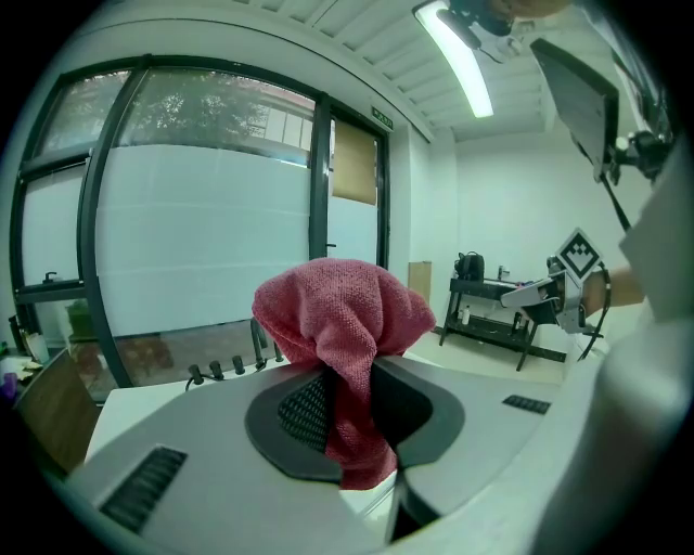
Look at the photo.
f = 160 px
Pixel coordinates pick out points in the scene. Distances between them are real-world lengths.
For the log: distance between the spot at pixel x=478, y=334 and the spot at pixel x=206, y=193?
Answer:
Just about 250 cm.
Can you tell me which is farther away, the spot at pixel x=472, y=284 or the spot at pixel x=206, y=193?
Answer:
The more distant is the spot at pixel x=472, y=284.
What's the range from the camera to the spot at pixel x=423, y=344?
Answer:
Estimated at 176 cm.
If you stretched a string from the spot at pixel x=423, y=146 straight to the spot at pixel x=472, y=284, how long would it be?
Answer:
It's about 177 cm.
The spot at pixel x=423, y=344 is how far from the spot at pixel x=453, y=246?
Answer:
Roughly 124 cm.
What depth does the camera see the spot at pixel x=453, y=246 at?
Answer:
I'd say 179 cm.
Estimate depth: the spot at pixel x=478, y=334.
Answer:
135 cm.
